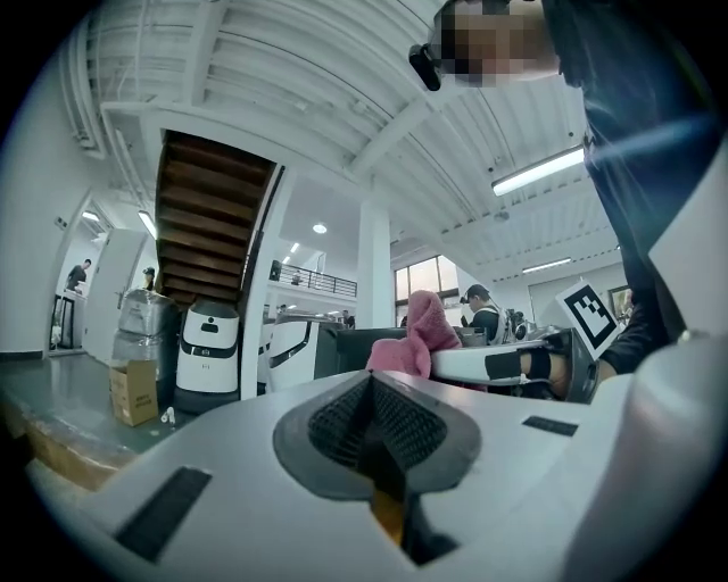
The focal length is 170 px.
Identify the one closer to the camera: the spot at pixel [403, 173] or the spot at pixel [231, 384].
the spot at pixel [231, 384]

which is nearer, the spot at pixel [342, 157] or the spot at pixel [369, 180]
the spot at pixel [342, 157]

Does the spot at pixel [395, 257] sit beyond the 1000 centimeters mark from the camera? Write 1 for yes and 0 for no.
0

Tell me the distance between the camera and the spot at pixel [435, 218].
249 centimeters

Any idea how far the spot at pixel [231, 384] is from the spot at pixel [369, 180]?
263 centimeters

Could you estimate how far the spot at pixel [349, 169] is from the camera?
156 centimeters

